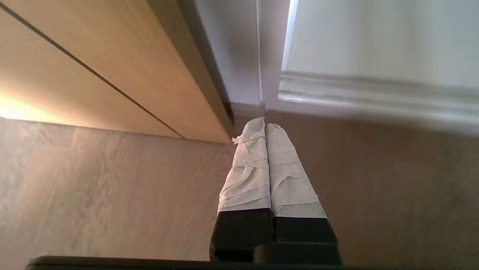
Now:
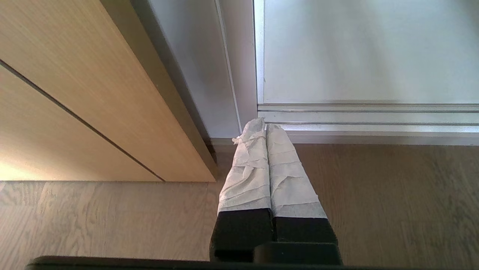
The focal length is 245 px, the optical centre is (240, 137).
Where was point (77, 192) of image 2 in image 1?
[104, 139]
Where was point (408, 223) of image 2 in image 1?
[406, 202]
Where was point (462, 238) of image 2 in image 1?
[453, 221]
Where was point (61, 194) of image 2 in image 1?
[90, 139]
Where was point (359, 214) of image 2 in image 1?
[362, 188]
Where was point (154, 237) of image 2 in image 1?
[173, 187]
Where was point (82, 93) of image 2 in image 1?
[121, 68]
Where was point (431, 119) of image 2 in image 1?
[454, 107]
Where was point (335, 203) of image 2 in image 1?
[341, 176]
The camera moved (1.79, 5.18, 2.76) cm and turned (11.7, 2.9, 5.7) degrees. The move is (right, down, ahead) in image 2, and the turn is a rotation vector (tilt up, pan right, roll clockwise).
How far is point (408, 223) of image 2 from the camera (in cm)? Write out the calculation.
Same point in image 1: (406, 202)
Lens distortion: small
Without the rotation = (406, 202) rotated by (-11.7, -2.9, -5.7) degrees = (408, 238)
Shift in y = 238 - 223 = 15 px
Pixels from centre = 238 - 137 = 101 px
Depth = (focal length * move down - pixels from centre * move ahead) / shift = (245 * 5.18 - 101 * 2.76) / 15 = (1269.1 - 278.76) / 15 = 990.34 / 15 = 66.0 cm
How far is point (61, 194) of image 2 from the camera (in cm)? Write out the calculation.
Same point in image 1: (90, 139)
Lens distortion: small
Without the rotation = (90, 139) rotated by (-11.7, -2.9, -5.7) degrees = (71, 207)
Shift in y = 207 - 194 = 13 px
Pixels from centre = 207 - 137 = 70 px
Depth = (focal length * move down - pixels from centre * move ahead) / shift = (245 * 5.18 - 70 * 2.76) / 13 = (1269.1 - 193.2) / 13 = 1075.9 / 13 = 82.8 cm
